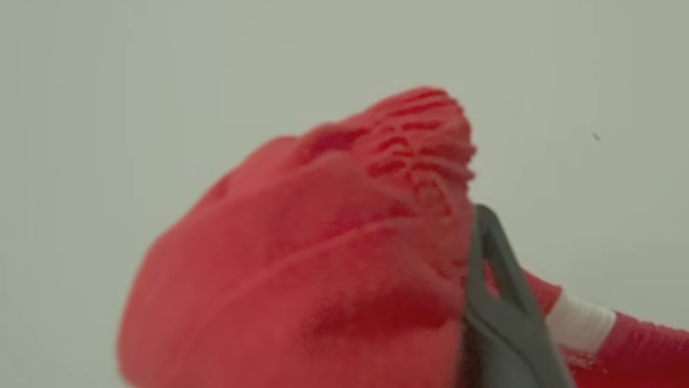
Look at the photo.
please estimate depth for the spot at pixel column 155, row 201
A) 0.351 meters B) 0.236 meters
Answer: A
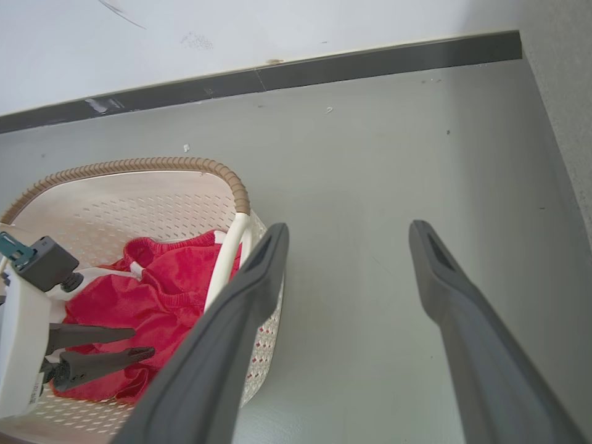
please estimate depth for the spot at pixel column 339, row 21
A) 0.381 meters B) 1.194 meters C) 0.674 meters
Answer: A
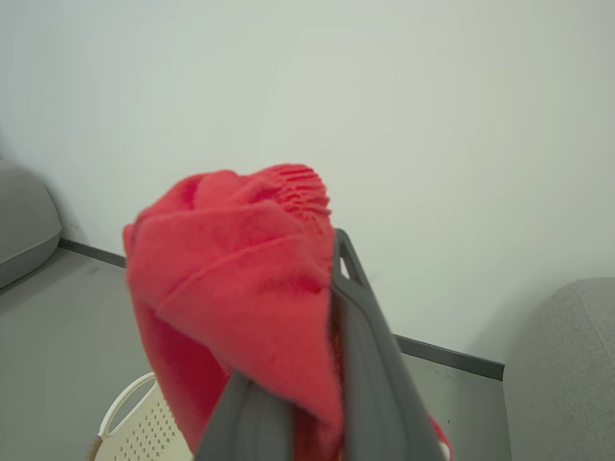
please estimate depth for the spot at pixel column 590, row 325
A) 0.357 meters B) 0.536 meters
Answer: A
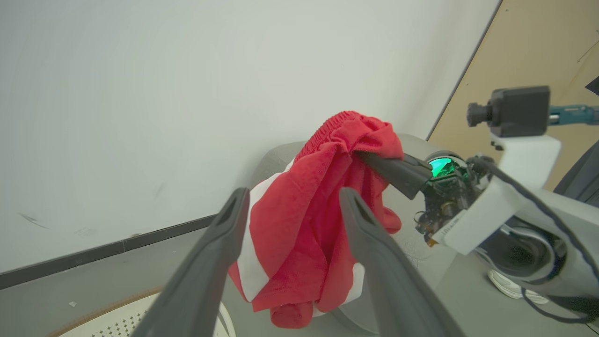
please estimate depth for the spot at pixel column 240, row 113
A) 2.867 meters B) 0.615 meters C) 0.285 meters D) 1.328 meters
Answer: B
